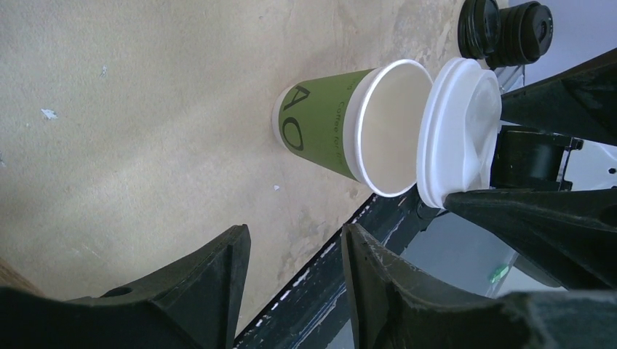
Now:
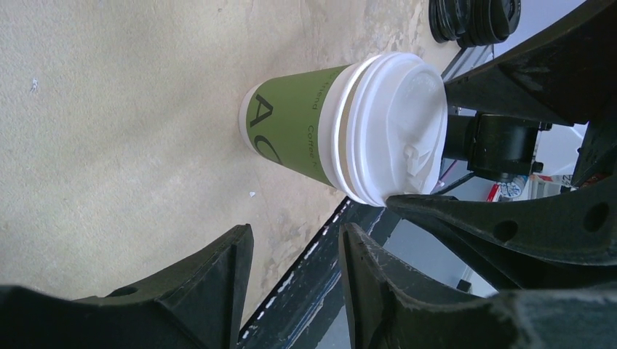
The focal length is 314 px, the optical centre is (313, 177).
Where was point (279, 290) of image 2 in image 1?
[294, 284]
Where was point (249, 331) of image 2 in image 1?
[262, 320]
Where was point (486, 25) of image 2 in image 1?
[516, 46]
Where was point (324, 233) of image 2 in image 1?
[340, 235]
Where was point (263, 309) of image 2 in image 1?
[278, 300]
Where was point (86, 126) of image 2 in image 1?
[139, 109]
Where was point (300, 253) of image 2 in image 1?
[316, 251]
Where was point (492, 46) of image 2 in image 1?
[524, 67]
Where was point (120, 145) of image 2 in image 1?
[165, 129]
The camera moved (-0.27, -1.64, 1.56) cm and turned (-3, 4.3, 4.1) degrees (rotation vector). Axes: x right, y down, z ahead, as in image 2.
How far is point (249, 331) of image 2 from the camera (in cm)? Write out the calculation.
Same point in image 1: (262, 320)
Lens distortion: small
With the camera's turn undone = (262, 320) rotated by (3, -4.3, -4.1) degrees = (249, 306)
Parallax in y = 306 − 331 = -25 px
Pixels from centre = 306 − 177 = 129 px
Depth = (focal length × move down − pixels from centre × move ahead) / parallax = (314 × (-1.64) − 129 × 1.56) / (-25) = (-514.96 − 201.24) / (-25) = -716.2 / (-25) = 28.6 cm
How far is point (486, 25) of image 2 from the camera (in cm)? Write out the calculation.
Same point in image 1: (516, 46)
Lens distortion: small
With the camera's turn undone = (516, 46) rotated by (3, -4.3, -4.1) degrees = (478, 19)
Parallax in x = 478 − 486 = -8 px, too small to triangulate
Depth ≈ 44.9 cm
